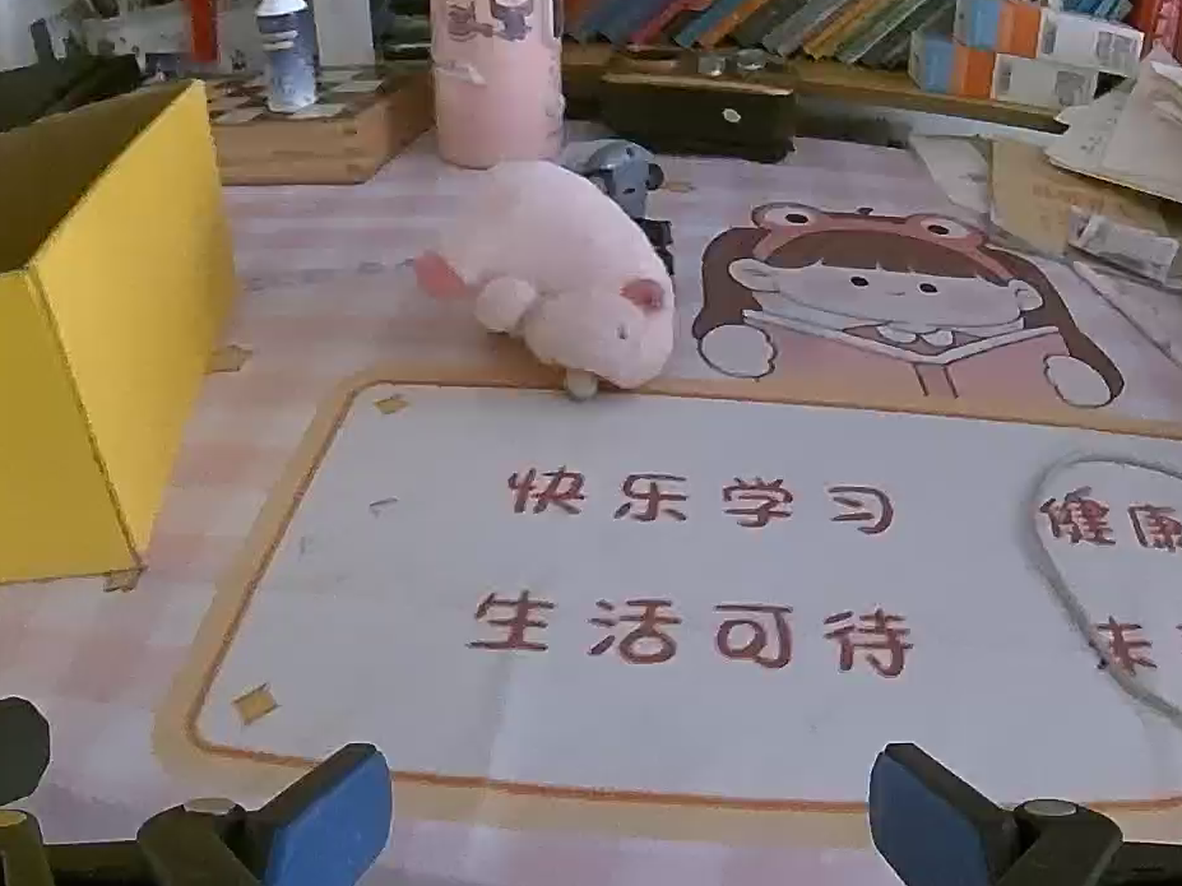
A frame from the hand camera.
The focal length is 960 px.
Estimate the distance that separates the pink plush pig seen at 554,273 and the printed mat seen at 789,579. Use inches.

5.7 inches

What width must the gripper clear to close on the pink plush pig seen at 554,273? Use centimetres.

6.7 centimetres

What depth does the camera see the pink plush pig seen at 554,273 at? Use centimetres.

35.0 centimetres

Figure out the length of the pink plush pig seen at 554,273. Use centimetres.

10.2 centimetres

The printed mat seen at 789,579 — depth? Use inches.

12.0 inches

